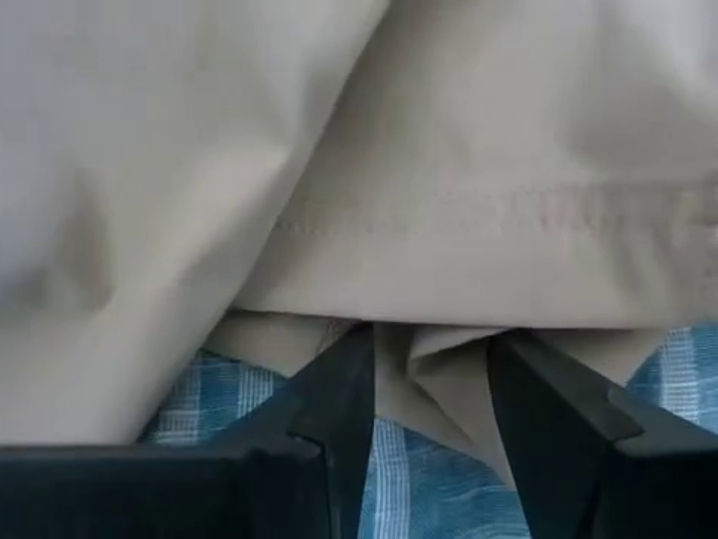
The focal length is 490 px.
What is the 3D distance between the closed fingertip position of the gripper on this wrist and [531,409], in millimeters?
32

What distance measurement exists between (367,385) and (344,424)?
2.0 centimetres

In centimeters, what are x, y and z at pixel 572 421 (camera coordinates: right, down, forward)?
(3.0, 2.1, 6.5)

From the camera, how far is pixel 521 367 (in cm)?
8.3

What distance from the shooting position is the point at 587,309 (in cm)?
8.9

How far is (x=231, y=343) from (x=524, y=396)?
6.6 centimetres

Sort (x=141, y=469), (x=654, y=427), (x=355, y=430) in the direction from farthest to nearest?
(x=355, y=430) > (x=654, y=427) > (x=141, y=469)

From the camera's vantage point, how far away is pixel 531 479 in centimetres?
8.0

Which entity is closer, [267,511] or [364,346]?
[267,511]

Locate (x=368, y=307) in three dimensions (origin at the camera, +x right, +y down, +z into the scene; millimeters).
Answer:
(2, 8, 96)

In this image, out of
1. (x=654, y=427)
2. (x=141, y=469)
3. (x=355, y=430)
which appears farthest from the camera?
(x=355, y=430)

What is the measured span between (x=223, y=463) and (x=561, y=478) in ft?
0.180

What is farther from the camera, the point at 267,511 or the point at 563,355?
the point at 563,355

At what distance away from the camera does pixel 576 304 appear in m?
0.089

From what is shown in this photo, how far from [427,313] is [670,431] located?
4.5cm

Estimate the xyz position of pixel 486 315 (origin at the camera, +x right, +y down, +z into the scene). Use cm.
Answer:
(2.4, 0.9, 9.1)

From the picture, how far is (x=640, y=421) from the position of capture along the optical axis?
61 millimetres

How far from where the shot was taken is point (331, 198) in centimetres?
10.2

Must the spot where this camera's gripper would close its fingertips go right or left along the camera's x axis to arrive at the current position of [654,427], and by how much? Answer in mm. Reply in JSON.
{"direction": "right", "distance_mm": 21}

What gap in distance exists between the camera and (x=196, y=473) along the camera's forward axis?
1.36 inches

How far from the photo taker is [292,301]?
0.335ft

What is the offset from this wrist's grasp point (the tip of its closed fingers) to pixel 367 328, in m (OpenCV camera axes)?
(-0.015, -0.006, -0.007)

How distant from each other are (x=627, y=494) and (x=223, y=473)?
46 millimetres

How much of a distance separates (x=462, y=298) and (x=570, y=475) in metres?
0.036

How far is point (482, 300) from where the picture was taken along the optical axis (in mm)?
91
